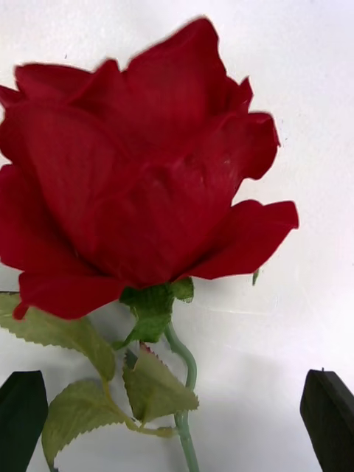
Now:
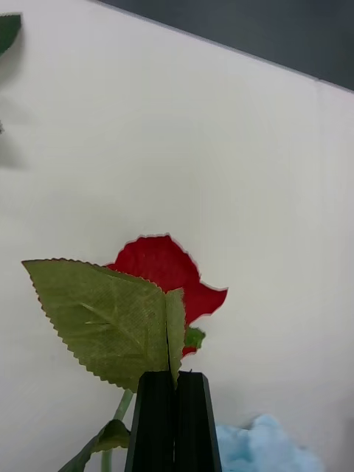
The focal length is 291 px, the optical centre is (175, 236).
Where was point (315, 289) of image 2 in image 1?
out of view
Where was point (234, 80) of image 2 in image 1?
out of view
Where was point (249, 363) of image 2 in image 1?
out of view
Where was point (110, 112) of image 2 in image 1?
out of view
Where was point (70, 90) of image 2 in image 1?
out of view
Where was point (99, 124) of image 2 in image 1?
out of view
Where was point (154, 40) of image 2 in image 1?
out of view
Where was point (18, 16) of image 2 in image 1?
out of view
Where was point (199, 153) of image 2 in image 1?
out of view
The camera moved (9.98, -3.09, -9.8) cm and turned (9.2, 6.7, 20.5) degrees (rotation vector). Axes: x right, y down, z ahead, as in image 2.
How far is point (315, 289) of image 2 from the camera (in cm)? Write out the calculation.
Match in image 1: out of view, so can't triangulate
Estimated depth: about 32.4 cm
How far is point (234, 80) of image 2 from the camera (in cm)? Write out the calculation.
Match in image 1: out of view, so can't triangulate
Estimated depth: about 32.0 cm
